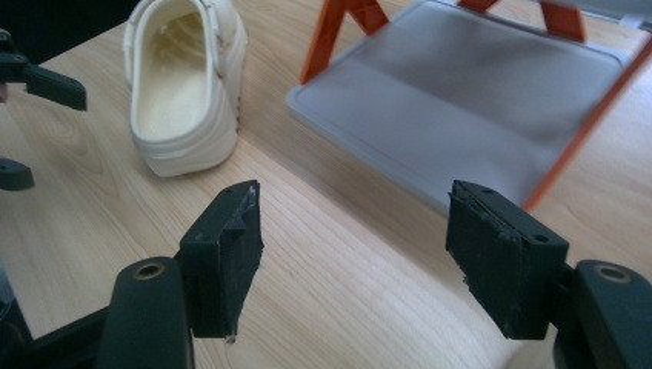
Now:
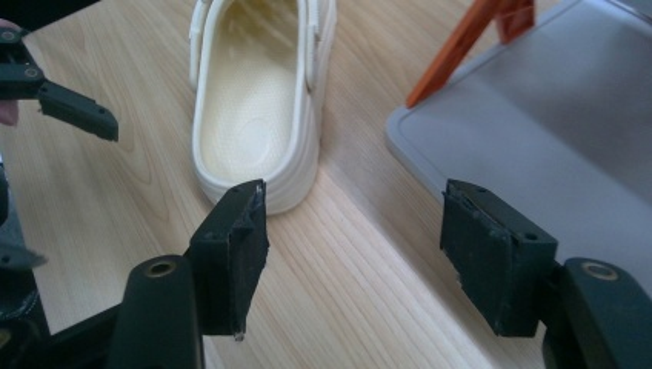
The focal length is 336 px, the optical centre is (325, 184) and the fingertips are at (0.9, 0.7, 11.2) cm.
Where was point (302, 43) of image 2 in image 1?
[208, 42]
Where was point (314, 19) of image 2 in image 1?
[214, 24]
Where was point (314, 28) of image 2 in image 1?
[215, 30]
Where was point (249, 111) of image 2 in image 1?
[178, 102]
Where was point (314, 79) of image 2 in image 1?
[222, 68]
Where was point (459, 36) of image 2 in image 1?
[321, 26]
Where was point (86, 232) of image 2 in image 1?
[46, 217]
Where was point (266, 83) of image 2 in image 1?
[190, 83]
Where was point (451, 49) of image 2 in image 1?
[318, 36]
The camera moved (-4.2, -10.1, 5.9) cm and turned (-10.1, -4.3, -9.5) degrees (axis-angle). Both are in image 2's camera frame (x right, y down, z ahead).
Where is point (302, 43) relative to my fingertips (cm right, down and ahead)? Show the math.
In image 1: (208, 42)
Lens distortion: small
With the camera's turn undone = (208, 42) rotated by (10.1, 4.3, 9.5) degrees = (257, -47)
Parallax in y = -47 - 43 = -90 px
Pixels from centre = -47 - 184 = -231 px
Depth = (focal length × move down - pixels from centre × move ahead) / parallax = (336 × (-10.1) - (-231) × 5.9) / (-90) = (-3393.6 - (-1362.9)) / (-90) = -2030.7 / (-90) = 22.6 cm
Right of the camera = (x - centre x) × depth / focal length = (302 - 325) × 22.6 / 336 = -1.5 cm
Down from the camera = (y - centre y) × depth / focal length = (43 - 184) × 22.6 / 336 = -9.5 cm
From the fingertips = (right, down, depth) - fingertips = (-1.5, -9.5, 22.6) - (0.9, 0.7, 11.2) = (-2.4, -10.2, 11.4) cm
Between the fingers? no
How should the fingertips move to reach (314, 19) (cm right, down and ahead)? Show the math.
In image 1: (214, 24)
Lens distortion: small
With the camera's turn undone = (214, 24) rotated by (10.1, 4.3, 9.5) degrees = (266, -68)
Parallax in y = -68 - 19 = -87 px
Pixels from centre = -68 - 184 = -252 px
Depth = (focal length × move down - pixels from centre × move ahead) / parallax = (336 × (-10.1) - (-252) × 5.9) / (-87) = (-3393.6 - (-1486.8)) / (-87) = -1906.8 / (-87) = 21.9 cm
Right of the camera = (x - centre x) × depth / focal length = (314 - 325) × 21.9 / 336 = -0.7 cm
Down from the camera = (y - centre y) × depth / focal length = (19 - 184) × 21.9 / 336 = -10.8 cm
From the fingertips = (right, down, depth) - fingertips = (-0.7, -10.8, 21.9) - (0.9, 0.7, 11.2) = (-1.6, -11.5, 10.7) cm
Between the fingers? no
